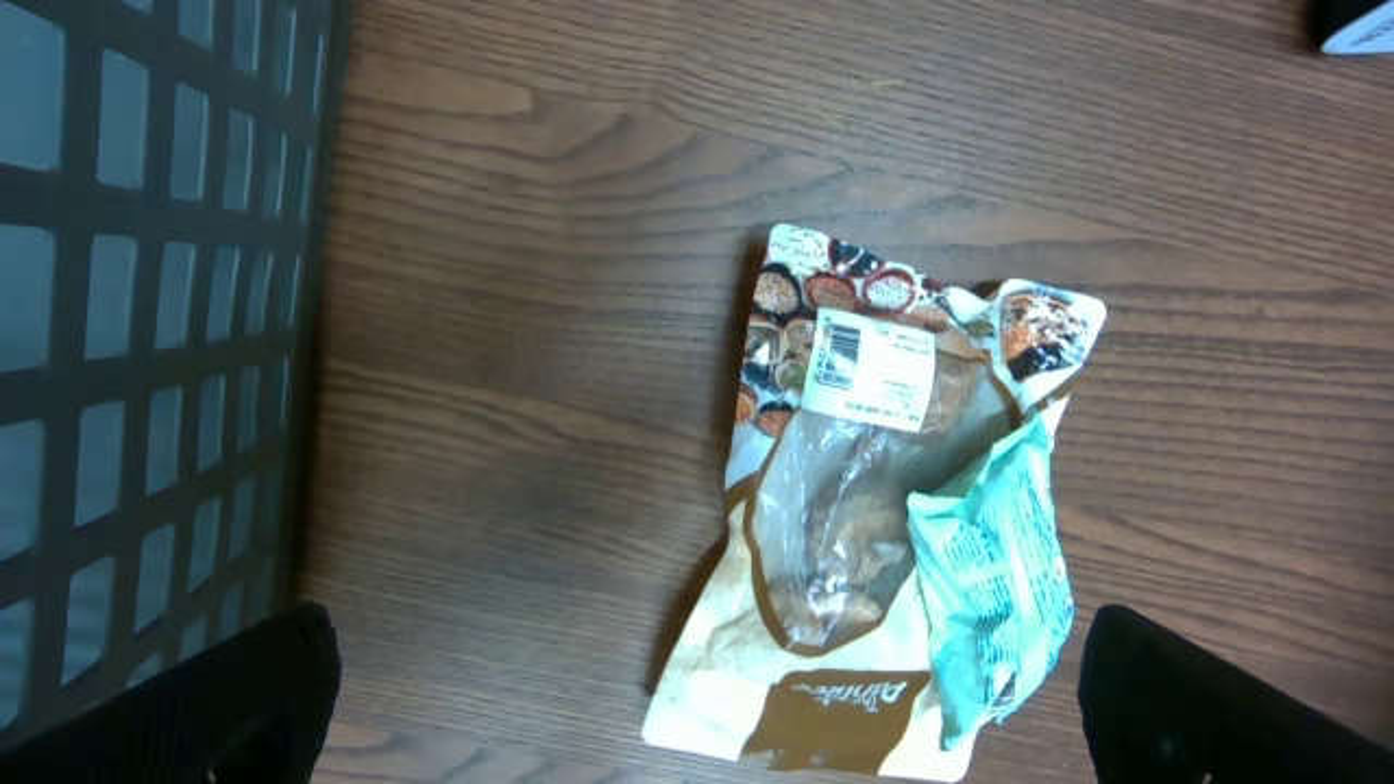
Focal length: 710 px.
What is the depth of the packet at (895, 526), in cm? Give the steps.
Actual size: about 14.1 cm
Endpoints: (726, 484), (1065, 569)
Size in pixels = sqrt((1065 - 726)^2 + (569 - 484)^2) = 349 px
Depth = focal length * actual size / size in pixels = 710 * 14.1 / 349 = 28.7 cm
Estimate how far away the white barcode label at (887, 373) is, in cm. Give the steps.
Actual size: about 4.9 cm
Endpoints: (811, 358), (930, 382)
Size in pixels = sqrt((930 - 811)^2 + (382 - 358)^2) = 121 px
Depth = focal length * actual size / size in pixels = 710 * 4.9 / 121 = 28.8 cm
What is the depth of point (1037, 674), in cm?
28.3
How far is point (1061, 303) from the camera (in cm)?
29.8
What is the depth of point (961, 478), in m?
0.28
